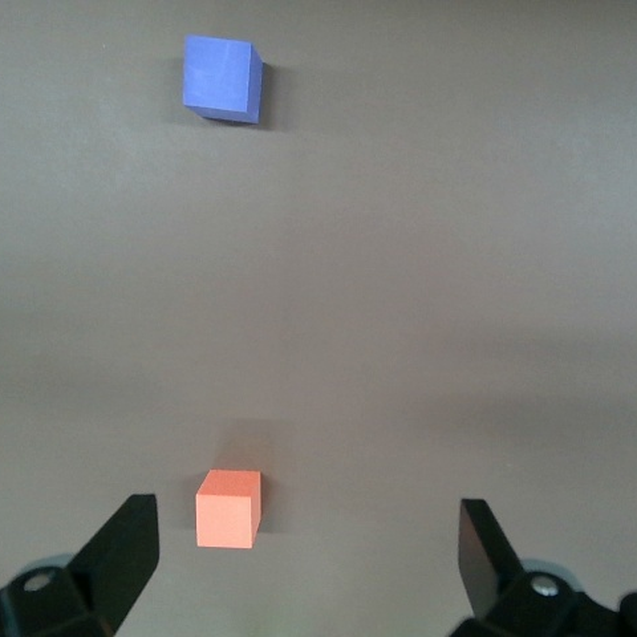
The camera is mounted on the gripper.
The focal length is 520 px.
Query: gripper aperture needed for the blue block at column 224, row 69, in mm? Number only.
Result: 68
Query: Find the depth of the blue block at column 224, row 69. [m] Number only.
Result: 0.46
